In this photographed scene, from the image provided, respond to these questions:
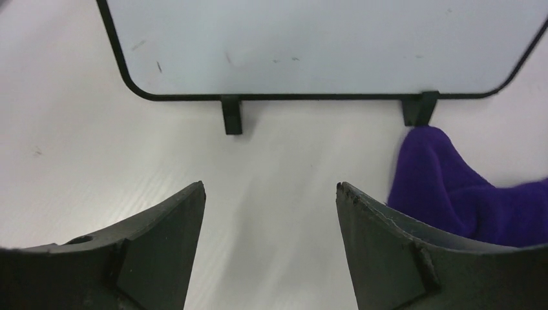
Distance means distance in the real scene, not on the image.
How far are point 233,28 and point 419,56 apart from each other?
0.434 feet

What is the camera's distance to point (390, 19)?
0.590ft

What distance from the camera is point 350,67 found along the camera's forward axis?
0.653 ft

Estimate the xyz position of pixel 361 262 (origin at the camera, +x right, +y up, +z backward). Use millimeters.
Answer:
(34, -41, -108)

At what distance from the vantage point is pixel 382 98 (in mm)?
219

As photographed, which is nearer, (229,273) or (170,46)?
(170,46)

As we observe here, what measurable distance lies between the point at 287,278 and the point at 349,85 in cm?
14.9

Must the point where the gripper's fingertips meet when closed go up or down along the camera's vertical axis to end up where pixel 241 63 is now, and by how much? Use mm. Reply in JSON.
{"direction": "up", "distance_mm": 79}

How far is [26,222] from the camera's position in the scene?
193mm

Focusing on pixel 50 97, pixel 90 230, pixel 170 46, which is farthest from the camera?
pixel 50 97

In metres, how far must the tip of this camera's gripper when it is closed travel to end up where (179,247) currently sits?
0.057

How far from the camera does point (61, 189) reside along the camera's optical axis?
20.1 cm

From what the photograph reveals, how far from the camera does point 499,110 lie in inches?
10.36

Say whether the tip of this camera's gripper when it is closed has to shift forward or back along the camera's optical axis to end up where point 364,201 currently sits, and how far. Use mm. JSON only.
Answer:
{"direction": "back", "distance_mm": 40}

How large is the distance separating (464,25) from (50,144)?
1.014 ft

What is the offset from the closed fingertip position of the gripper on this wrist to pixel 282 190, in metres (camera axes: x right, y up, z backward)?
(0.009, -0.011, -0.070)

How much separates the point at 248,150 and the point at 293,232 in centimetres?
7.2

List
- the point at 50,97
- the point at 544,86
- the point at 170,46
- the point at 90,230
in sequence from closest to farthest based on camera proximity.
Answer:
the point at 170,46
the point at 90,230
the point at 50,97
the point at 544,86

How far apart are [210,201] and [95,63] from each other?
15.0 centimetres

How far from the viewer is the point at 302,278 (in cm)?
20.4

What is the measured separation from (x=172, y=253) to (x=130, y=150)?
5.51 inches

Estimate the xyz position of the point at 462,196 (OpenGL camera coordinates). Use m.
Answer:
(0.143, -0.031, -0.209)

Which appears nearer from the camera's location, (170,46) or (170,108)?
(170,46)

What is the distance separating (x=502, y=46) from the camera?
20.0cm

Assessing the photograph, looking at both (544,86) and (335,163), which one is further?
(544,86)

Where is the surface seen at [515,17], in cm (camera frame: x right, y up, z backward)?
(16.4, 9.4, -18.8)

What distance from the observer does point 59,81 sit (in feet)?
0.725
